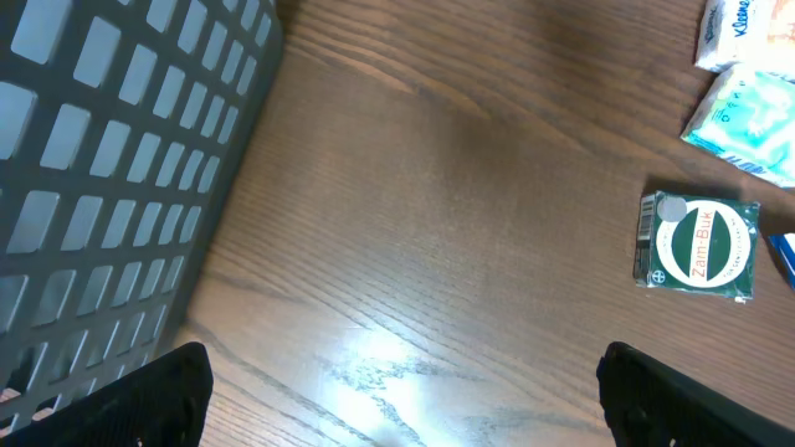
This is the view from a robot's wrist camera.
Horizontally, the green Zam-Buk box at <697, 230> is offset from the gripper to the right.
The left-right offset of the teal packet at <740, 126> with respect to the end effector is 22 centimetres to the right.
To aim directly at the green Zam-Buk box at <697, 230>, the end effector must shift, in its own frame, down.
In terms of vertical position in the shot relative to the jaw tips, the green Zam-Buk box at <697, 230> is further up.
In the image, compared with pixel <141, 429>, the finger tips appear higher.
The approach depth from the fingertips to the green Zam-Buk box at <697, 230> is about 16 centimetres.
